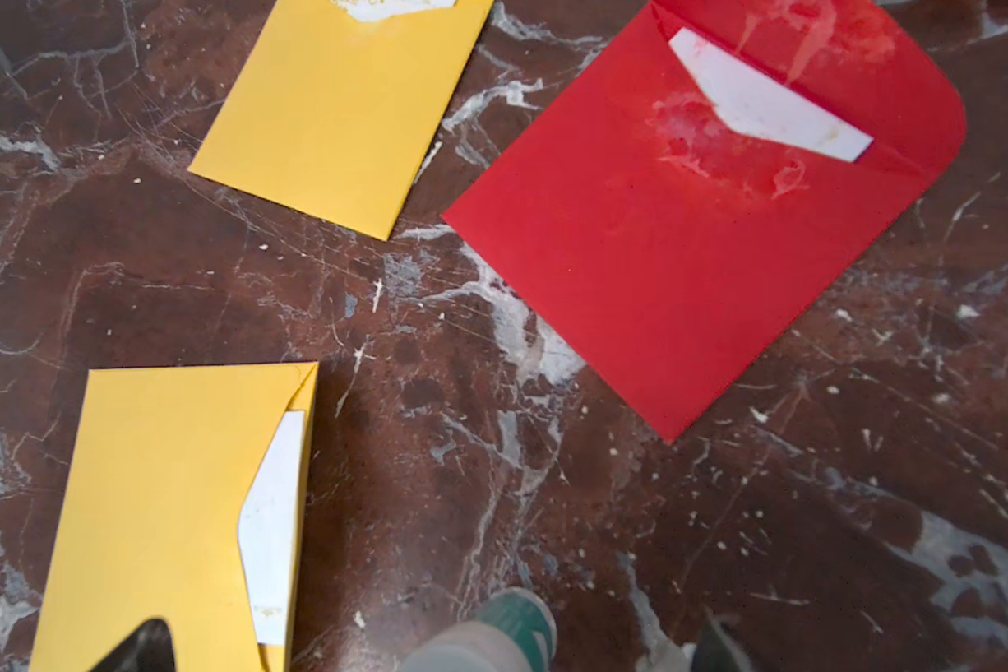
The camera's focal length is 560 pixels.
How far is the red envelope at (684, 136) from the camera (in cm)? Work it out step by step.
Actual span ≈ 10.9 cm
Opposite edges: (601, 53), (830, 282)
Span in the image = √((830 − 601)² + (282 − 53)²) = 324 px
Depth = focal length × actual span ÷ span in the image = 560 × 10.9 ÷ 324 = 18.8 cm
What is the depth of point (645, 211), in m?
0.189
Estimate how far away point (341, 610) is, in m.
0.184
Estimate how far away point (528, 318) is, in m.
0.194
